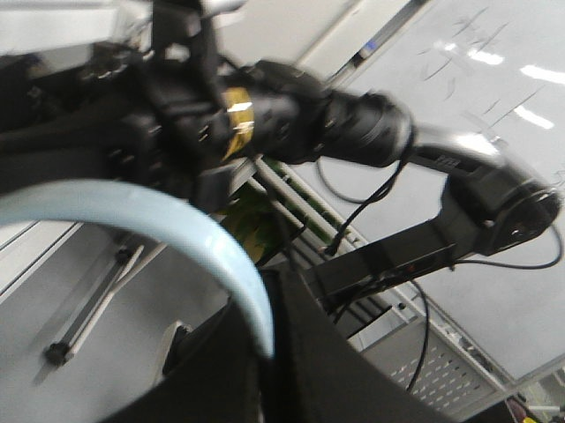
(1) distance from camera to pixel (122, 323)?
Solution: 57.6 inches
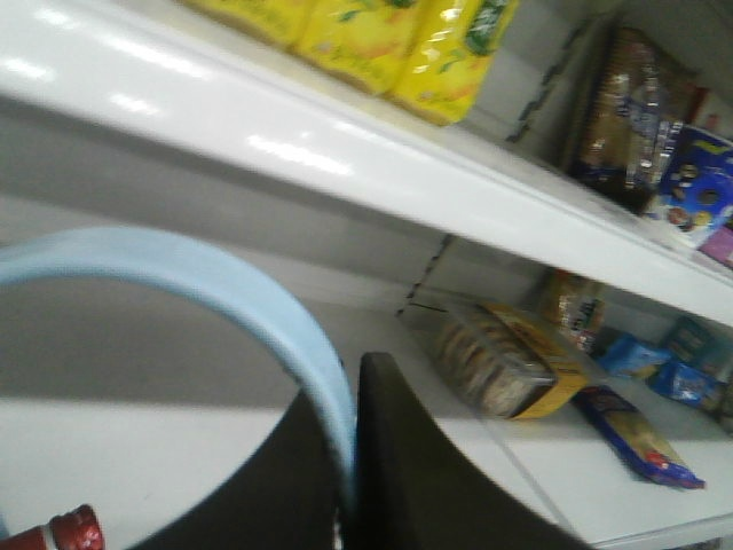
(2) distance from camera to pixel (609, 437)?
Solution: 32.2 inches
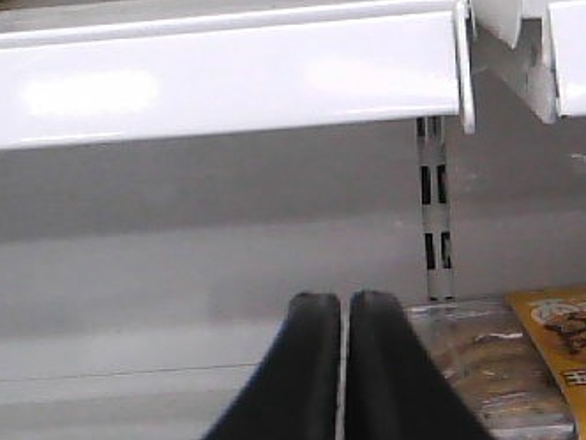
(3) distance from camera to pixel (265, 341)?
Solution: 25.7 inches
